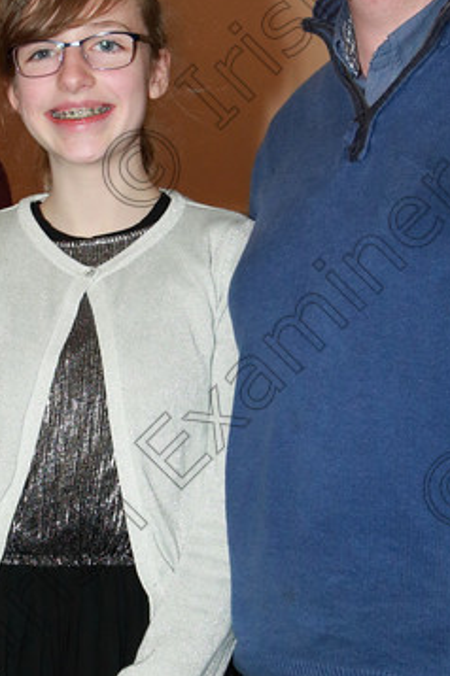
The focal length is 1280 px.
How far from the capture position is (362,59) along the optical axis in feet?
4.22

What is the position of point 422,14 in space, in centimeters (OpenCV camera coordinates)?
(19, -31, 122)

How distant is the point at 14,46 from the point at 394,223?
46 cm

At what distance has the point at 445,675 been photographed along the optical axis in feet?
3.49

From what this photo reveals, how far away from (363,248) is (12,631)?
0.51m

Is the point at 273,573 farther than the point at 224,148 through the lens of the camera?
No

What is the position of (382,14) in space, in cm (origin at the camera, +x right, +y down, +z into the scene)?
(15, -31, 124)

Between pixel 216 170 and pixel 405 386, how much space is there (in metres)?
2.55

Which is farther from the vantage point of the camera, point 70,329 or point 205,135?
point 205,135

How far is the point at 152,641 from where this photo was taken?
1207mm

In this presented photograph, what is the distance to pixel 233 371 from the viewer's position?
4.23ft

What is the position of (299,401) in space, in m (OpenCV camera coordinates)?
(0.07, 0.06, 1.17)

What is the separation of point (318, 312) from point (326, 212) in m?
0.10

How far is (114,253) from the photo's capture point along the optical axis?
1327 millimetres

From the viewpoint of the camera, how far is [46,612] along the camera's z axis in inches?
49.3

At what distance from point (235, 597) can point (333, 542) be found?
0.14 m

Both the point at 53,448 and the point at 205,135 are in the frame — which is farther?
the point at 205,135

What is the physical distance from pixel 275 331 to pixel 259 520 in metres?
0.18

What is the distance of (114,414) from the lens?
1.24m

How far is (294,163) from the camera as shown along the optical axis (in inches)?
51.6

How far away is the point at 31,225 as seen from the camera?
135cm
